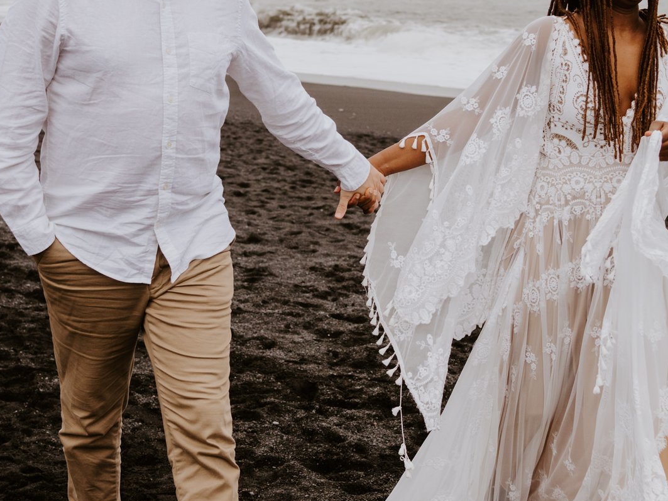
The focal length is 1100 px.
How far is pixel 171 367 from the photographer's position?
2738 millimetres

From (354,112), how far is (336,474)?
12140 mm

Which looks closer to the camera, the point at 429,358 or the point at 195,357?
the point at 195,357

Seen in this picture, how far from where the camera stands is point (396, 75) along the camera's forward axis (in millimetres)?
24907

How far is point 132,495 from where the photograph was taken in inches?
155

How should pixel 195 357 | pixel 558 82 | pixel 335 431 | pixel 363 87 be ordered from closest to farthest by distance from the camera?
pixel 195 357
pixel 558 82
pixel 335 431
pixel 363 87

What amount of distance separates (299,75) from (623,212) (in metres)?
20.4

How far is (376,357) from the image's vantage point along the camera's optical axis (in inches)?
220

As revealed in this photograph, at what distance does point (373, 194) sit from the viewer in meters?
3.41

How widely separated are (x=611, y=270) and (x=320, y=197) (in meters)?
6.47

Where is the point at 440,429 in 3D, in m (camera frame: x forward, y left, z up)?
(3.48, -0.33, -0.56)

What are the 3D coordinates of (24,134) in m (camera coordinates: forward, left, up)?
(2.61, 0.74, 0.28)

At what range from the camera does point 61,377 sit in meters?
3.00

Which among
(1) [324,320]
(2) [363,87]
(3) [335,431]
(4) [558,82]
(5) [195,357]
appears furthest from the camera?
(2) [363,87]

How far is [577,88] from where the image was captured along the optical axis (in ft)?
10.9

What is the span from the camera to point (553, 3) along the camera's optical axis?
3404 mm

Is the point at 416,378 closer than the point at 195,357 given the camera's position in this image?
No

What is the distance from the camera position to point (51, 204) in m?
2.73

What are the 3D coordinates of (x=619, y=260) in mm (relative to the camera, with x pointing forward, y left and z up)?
(3185, -822, -27)

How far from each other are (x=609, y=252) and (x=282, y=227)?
5.19 meters

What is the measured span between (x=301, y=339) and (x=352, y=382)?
2.07ft

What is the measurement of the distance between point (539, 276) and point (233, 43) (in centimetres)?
124

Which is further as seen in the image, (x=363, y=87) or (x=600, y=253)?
(x=363, y=87)
